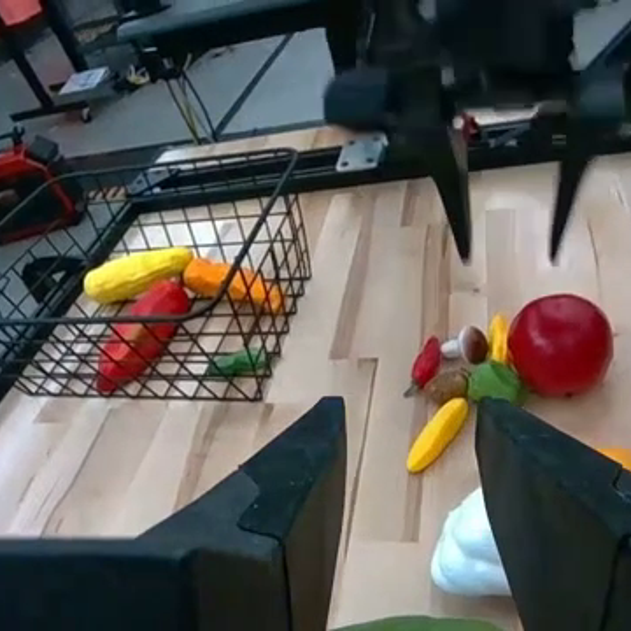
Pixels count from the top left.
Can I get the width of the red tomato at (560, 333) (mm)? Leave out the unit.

66

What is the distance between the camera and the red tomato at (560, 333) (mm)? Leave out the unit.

368

